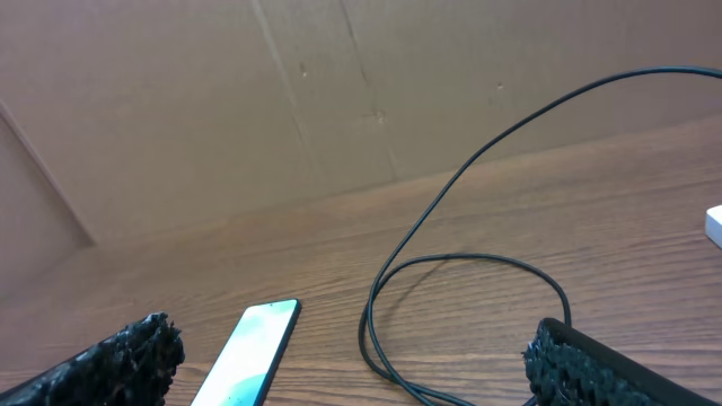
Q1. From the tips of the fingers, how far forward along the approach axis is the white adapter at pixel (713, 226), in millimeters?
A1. It's 200 millimeters.

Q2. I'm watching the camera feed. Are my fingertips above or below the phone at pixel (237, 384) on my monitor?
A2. In the photo, the fingertips are above the phone at pixel (237, 384).

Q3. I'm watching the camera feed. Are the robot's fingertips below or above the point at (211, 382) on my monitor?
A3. In the photo, the robot's fingertips are above the point at (211, 382).

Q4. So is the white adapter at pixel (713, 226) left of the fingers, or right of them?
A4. right

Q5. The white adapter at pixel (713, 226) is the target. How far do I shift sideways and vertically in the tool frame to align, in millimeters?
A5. Move 298 millimeters right and 75 millimeters down.

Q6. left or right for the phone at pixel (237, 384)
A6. Going by the photo, left.

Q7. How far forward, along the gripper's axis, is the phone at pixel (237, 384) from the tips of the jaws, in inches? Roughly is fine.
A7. About 7 inches along the axis.

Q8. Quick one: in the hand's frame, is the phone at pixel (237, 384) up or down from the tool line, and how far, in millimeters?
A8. Shift 225 millimeters down.

